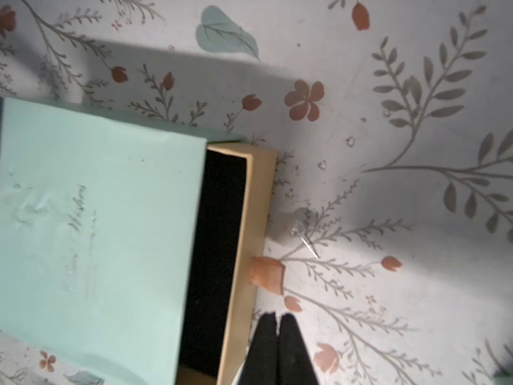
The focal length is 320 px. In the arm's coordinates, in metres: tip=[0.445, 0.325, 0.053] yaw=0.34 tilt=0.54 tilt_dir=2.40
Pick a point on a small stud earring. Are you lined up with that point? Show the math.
Small stud earring: pixel (304, 238)
Where the gripper would land: (307, 281)
Gap right in the image ≈ -0.001 m
Gap up in the image ≈ 0.017 m
Image right, in the arm's axes = (cos(yaw), sin(yaw)) = (cos(0.34), sin(0.34)) = (0.943, 0.333)
Image up, in the arm's axes = (-sin(yaw), cos(yaw)) = (-0.333, 0.943)
Move = gap right × image right + gap up × image up = -0.001 × (0.943, 0.333) + 0.017 × (-0.333, 0.943) = (-0.007, 0.016) m
New position = tip + move = (0.445, 0.325) + (-0.007, 0.016) = (0.438, 0.341) m
Distance to move = √((-0.007)² + 0.016²) = 0.017 m
Lined up (within 0.02 m)? 0.017 < 0.02, so yes
